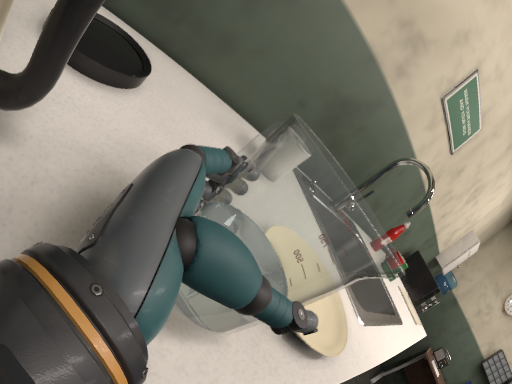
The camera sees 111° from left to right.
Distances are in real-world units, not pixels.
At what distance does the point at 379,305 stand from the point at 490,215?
2.05 metres

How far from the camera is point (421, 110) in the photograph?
2.556 ft

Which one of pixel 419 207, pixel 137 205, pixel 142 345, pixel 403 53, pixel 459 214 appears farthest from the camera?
pixel 459 214

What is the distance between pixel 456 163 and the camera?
1063mm

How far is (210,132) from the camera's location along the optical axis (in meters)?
0.44

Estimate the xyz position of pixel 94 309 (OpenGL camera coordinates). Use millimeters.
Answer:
(-40, -29, -53)

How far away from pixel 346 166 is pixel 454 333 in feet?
10.54

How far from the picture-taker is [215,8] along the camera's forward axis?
46.4cm

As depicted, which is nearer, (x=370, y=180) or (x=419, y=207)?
(x=419, y=207)

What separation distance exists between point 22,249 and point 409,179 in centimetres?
125.6

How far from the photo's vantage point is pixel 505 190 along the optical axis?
5.090 ft

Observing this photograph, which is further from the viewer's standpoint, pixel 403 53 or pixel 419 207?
pixel 419 207

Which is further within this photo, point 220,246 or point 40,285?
point 220,246

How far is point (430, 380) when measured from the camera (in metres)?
2.13

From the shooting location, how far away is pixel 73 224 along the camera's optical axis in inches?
5.86

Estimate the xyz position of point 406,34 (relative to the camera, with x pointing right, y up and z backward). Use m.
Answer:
(0.422, 0.442, -0.568)

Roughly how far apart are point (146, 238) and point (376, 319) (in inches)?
25.63

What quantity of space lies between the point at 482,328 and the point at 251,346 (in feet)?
12.21

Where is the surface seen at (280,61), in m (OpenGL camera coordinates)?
(0.059, 0.315, -0.585)

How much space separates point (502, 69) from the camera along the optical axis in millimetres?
684

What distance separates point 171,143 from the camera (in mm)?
317

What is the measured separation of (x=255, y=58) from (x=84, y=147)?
488 millimetres

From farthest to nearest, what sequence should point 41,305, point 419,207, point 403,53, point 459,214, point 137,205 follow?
1. point 459,214
2. point 419,207
3. point 403,53
4. point 137,205
5. point 41,305
